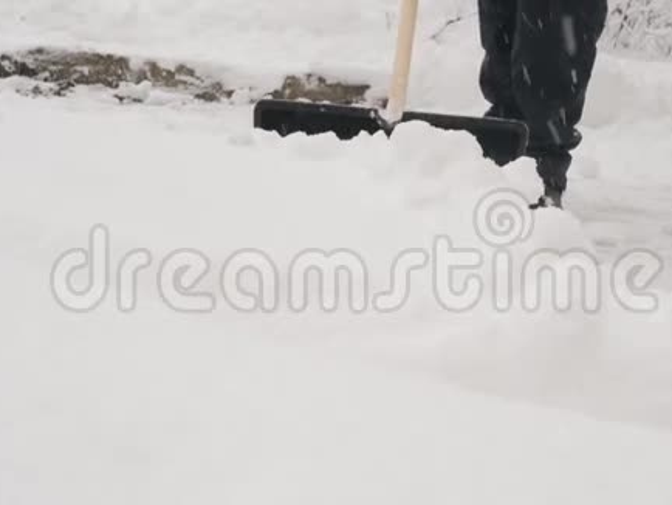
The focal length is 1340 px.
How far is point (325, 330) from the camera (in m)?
2.06
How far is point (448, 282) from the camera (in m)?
2.14
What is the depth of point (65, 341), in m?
1.98
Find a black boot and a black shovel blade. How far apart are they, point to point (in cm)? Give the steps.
Black boot: at (553, 180), depth ≈ 323.8 cm
Black shovel blade: at (372, 123), depth ≈ 321.3 cm
Gap in the image plane ≈ 45.9 cm
Depth gap = 323.8 − 321.3 = 2.5 cm
Total distance = √(gap in the image plane² + depth gap²) = √(45.9² + 2.5²) = 46.0 cm
